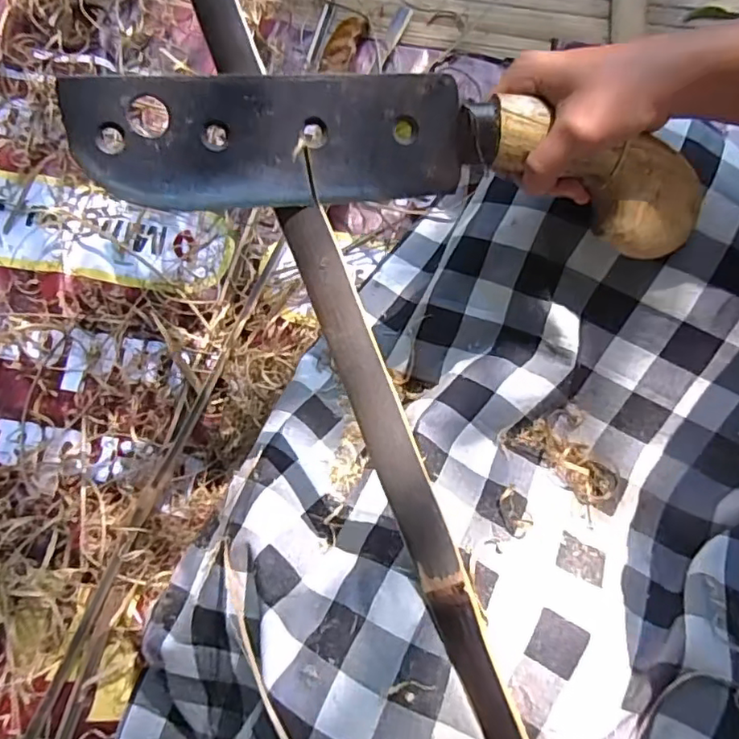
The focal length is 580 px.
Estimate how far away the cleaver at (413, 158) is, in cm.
34.8
